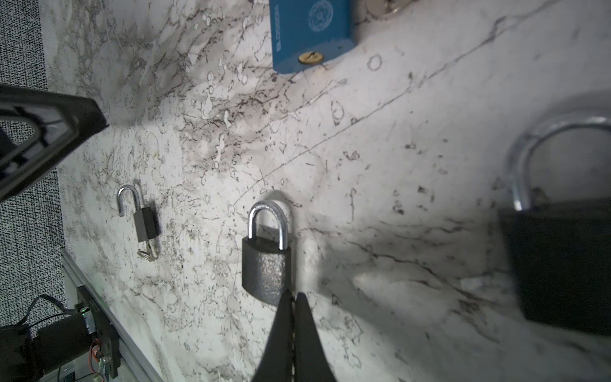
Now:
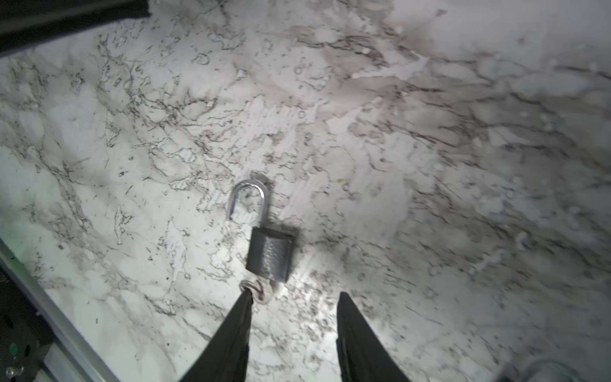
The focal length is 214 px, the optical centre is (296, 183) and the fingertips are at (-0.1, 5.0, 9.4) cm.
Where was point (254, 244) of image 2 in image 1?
[135, 223]
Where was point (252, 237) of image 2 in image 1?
[134, 219]
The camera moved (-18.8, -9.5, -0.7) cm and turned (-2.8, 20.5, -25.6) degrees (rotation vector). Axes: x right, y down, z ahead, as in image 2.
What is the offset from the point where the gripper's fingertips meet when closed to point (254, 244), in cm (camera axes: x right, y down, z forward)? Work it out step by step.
In image 1: (135, 223)
Lens distortion: small
With the camera's turn undone = (135, 223) rotated by (2.8, -20.5, 25.6) degrees = (-37, 97)
Parallax in x = -37 - 254 = -291 px
Pixels from centre = -37 - 296 = -333 px
Depth = (focal length * move right - pixels from centre * move ahead) / parallax = (214 * (-18.8) - (-333) * (-0.7)) / (-291) = (-4023.2 - 233.1) / (-291) = -4256.3 / (-291) = 14.6 cm
Right of the camera: about -2.9 cm
Down from the camera: about 3.9 cm
Offset = (right, down, depth) - fingertips = (-2.9, 3.9, 14.6) - (-0.1, 5.0, 9.4) = (-2.8, -1.1, 5.2) cm
Between the fingers? no
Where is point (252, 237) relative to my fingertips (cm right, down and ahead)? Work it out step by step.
In image 1: (134, 219)
Lens distortion: small
With the camera's turn undone = (134, 219) rotated by (2.8, -20.5, 25.6) degrees = (-37, 91)
Parallax in x = -37 - 252 = -289 px
Pixels from centre = -37 - 296 = -333 px
Depth = (focal length * move right - pixels from centre * move ahead) / parallax = (214 * (-18.8) - (-333) * (-0.7)) / (-289) = (-4023.2 - 233.1) / (-289) = -4256.3 / (-289) = 14.7 cm
Right of the camera: about -3.0 cm
Down from the camera: about 3.5 cm
Offset = (right, down, depth) - fingertips = (-3.0, 3.5, 14.7) - (-0.1, 5.0, 9.4) = (-2.9, -1.5, 5.3) cm
Between the fingers? no
